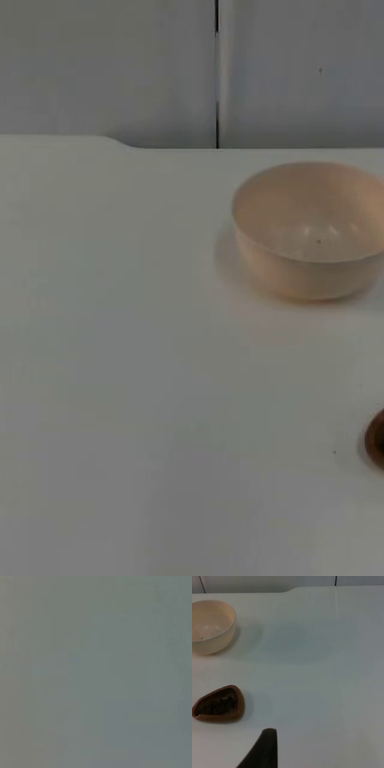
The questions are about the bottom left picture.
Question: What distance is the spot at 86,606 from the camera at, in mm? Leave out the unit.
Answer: 584

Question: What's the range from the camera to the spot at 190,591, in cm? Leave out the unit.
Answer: 62.1

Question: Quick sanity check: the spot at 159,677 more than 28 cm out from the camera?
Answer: yes

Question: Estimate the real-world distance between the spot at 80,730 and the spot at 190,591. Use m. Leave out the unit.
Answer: 0.255

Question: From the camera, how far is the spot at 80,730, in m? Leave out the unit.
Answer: 0.492

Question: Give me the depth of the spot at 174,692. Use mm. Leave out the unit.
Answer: 531

